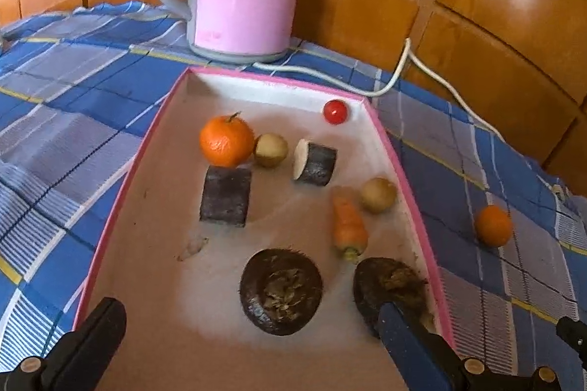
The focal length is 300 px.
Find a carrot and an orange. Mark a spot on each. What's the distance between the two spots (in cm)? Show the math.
Carrot: at (351, 237), depth ≈ 17.7 cm
Orange: at (225, 137), depth ≈ 20.2 cm
Offset in the image plane ≈ 10.3 cm
Depth offset = 20.2 - 17.7 = 2.5 cm
Straight-line distance = √(offset in the image plane² + depth offset²) = √(10.3² + 2.5²) = 10.6 cm
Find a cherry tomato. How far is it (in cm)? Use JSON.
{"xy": [334, 110], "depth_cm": 28.0}
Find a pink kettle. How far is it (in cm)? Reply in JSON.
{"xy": [238, 10], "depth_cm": 30.7}
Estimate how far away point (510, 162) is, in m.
0.334
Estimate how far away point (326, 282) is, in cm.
17.5
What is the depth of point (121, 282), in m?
0.154
